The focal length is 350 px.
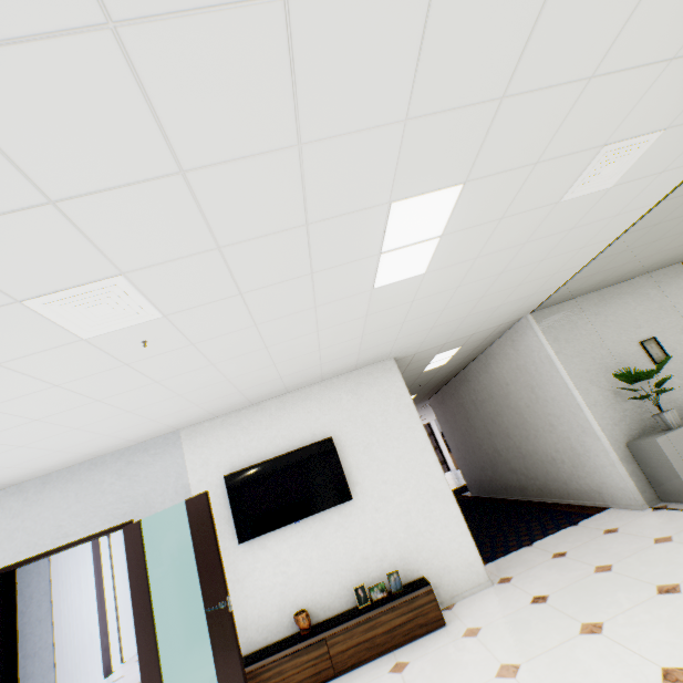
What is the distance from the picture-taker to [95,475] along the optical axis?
4.50 m

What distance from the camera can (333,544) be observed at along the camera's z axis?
4271 mm

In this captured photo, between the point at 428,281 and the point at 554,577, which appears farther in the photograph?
the point at 554,577

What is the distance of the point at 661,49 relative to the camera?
5.69ft

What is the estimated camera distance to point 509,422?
7.07m

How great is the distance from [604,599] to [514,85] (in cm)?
399

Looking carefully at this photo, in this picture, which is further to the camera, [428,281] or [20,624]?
[20,624]

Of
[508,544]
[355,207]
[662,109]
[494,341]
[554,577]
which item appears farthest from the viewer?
[494,341]

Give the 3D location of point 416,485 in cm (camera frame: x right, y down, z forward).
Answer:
(97, 184, 454)

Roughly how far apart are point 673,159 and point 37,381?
5039 mm

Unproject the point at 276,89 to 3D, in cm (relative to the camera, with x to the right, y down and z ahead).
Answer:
(-24, -92, 129)

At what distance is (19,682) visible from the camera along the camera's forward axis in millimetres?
3907

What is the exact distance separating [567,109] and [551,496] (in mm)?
6697

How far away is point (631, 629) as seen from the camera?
2.59 meters

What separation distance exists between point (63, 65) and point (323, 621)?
16.1ft

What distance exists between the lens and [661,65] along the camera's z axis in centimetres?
183

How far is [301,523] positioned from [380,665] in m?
1.56

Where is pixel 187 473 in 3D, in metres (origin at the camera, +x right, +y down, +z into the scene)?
(-1.96, 1.68, 4.53)

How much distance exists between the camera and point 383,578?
4150mm

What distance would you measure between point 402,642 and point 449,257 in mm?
3801

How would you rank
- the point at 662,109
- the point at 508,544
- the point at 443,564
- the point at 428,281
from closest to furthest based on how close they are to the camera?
the point at 662,109 → the point at 428,281 → the point at 443,564 → the point at 508,544

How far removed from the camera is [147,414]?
12.5 feet

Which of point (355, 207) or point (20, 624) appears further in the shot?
point (20, 624)
